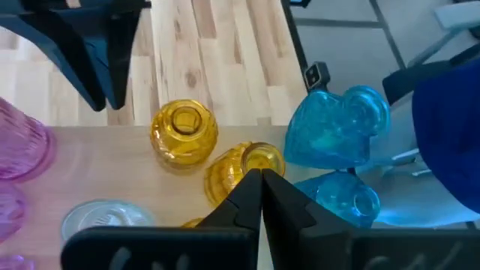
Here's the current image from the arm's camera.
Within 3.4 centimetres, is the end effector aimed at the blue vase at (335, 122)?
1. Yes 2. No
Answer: 2.
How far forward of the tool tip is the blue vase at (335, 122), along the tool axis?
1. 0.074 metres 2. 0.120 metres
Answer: 2.
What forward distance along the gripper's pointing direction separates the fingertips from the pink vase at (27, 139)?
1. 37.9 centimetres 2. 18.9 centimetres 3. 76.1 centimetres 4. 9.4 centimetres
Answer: 4.
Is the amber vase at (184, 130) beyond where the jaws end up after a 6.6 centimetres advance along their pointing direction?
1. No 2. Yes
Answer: 2.
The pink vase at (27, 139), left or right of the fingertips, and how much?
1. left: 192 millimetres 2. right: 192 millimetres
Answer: 1.
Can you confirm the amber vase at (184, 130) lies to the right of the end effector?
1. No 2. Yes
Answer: 1.
